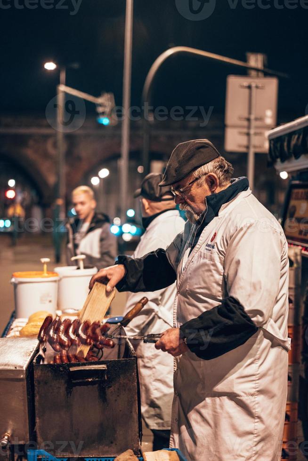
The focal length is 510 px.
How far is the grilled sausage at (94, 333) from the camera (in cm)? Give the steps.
Endpoints: (94, 322), (94, 342)
True size ≈ 11.0 cm
Apparent size = 342 - 322 = 20 px
Depth = focal length * true size / apparent size = 510 * 11.0 / 20 = 280.5 cm
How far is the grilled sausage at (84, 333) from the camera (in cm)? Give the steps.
Endpoints: (83, 322), (84, 345)
True size ≈ 12.8 cm
Apparent size = sqrt((84 - 83)^2 + (345 - 322)^2) = 23 px
Depth = focal length * true size / apparent size = 510 * 12.8 / 23 = 283.8 cm
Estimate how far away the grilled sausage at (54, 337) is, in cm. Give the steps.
Endpoints: (54, 318), (55, 352)
True size ≈ 18.5 cm
Apparent size = sqrt((55 - 54)^2 + (352 - 318)^2) = 34 px
Depth = focal length * true size / apparent size = 510 * 18.5 / 34 = 277.5 cm
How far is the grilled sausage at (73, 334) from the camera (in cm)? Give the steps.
Endpoints: (73, 319), (74, 345)
True size ≈ 14.2 cm
Apparent size = sqrt((74 - 73)^2 + (345 - 319)^2) = 26 px
Depth = focal length * true size / apparent size = 510 * 14.2 / 26 = 278.5 cm
